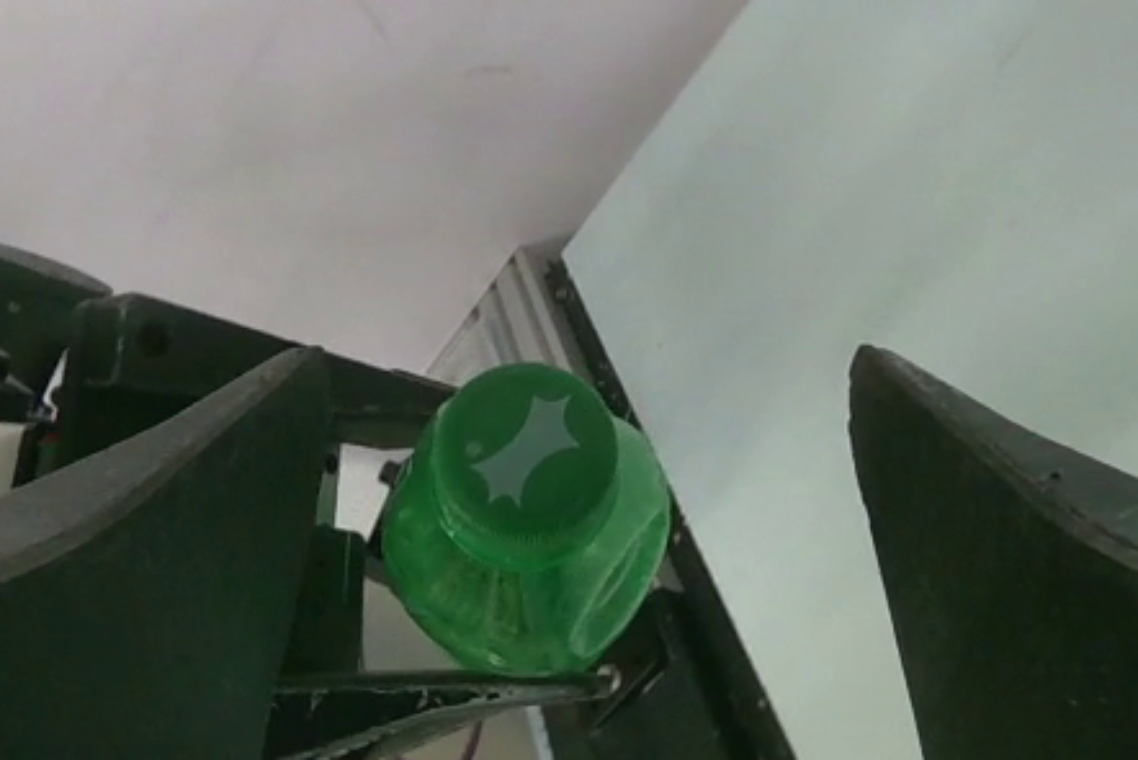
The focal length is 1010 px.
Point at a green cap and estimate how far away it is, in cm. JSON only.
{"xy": [523, 452], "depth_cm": 16.1}
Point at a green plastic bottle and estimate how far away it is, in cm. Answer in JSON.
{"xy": [529, 503], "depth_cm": 16.0}
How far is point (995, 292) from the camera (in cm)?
48.0
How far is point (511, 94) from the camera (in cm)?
80.2
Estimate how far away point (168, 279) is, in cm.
80.6
